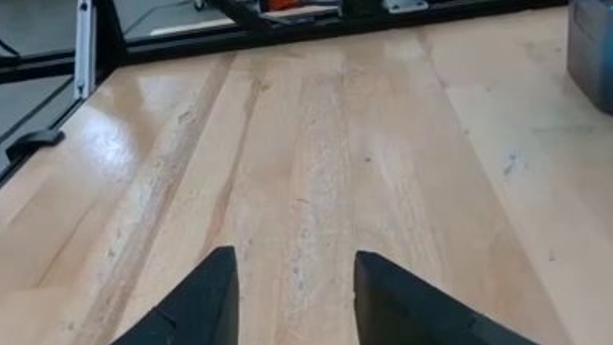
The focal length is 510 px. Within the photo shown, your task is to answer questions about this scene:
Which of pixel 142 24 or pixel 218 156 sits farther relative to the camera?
pixel 142 24

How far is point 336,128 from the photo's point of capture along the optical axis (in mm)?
466

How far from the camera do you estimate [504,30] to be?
2.048ft

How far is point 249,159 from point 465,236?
19.3cm

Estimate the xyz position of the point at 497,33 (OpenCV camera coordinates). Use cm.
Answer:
(22.1, -16.3, 61.8)

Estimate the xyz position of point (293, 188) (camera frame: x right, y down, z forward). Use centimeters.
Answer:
(-1.1, 1.3, 38.9)

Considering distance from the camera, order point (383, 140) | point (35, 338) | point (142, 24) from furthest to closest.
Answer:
point (142, 24)
point (383, 140)
point (35, 338)

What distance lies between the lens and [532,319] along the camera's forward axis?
0.859 feet

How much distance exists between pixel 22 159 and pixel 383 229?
0.386m

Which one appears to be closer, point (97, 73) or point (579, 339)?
point (579, 339)

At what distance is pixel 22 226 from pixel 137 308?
6.47 inches

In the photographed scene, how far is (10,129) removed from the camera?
2625 mm

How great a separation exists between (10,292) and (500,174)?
1.148 ft

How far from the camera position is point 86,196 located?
1.360 feet

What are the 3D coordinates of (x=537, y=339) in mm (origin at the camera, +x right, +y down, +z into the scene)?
(110, 80, 252)

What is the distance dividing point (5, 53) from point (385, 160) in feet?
2.295

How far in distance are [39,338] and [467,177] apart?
0.303 meters

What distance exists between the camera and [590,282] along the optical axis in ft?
0.915

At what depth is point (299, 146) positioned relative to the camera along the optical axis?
1.454 ft

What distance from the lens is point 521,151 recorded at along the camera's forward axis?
1.296 feet

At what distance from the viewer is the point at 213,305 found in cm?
7.6

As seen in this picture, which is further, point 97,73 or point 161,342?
point 97,73

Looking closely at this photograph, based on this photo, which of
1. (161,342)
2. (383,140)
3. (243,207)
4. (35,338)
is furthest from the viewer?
(383,140)
